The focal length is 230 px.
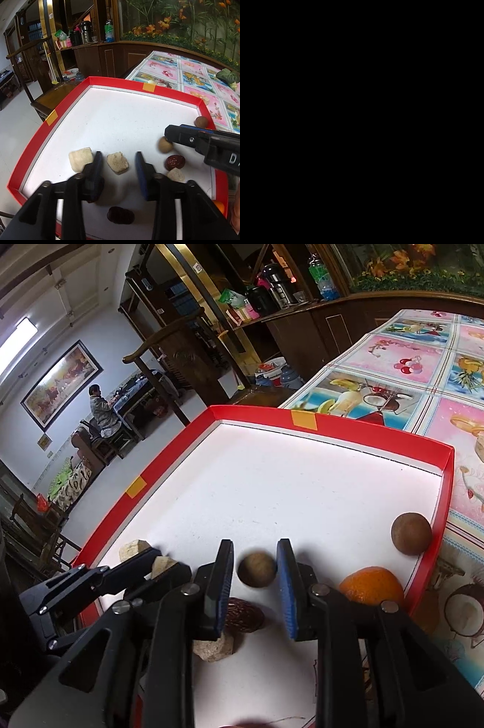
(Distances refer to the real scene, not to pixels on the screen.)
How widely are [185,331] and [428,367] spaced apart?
1025 millimetres

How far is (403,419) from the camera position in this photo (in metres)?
0.161

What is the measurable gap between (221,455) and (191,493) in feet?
0.166

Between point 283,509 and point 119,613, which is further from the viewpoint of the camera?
point 283,509

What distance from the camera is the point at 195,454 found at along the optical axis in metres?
0.260

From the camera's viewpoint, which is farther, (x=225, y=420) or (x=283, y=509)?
(x=225, y=420)

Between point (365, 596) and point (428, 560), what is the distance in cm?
3.9

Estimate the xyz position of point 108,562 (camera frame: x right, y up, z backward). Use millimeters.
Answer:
(-146, -82, -210)

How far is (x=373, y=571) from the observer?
8.2 centimetres

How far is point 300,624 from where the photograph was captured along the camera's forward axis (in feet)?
0.214

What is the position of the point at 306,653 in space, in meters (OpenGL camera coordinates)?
(0.032, -0.086, -0.091)

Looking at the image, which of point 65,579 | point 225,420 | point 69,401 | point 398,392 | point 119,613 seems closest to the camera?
point 119,613

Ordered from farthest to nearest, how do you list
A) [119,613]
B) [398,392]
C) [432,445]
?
[398,392] → [432,445] → [119,613]

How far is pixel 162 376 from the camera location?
10.351 ft

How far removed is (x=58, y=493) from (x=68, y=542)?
240.6cm

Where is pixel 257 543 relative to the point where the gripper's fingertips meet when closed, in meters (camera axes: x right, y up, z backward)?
(0.002, 0.000, -0.021)

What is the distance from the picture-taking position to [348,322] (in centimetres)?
95.1

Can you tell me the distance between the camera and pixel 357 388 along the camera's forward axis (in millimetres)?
214

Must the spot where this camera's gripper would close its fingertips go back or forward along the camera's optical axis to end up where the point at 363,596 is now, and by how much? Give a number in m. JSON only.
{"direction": "back", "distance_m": 0.053}

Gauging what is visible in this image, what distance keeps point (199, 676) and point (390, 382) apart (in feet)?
1.042

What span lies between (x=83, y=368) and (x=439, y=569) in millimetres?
5370

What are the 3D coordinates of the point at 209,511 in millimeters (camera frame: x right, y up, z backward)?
(-27, -21, -189)

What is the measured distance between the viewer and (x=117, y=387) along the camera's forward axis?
3916 mm

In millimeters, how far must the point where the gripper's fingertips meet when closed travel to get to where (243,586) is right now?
26

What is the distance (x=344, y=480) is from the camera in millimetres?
148

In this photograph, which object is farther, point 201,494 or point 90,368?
point 90,368

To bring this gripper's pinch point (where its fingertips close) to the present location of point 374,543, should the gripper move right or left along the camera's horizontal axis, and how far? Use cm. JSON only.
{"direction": "right", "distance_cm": 6.8}
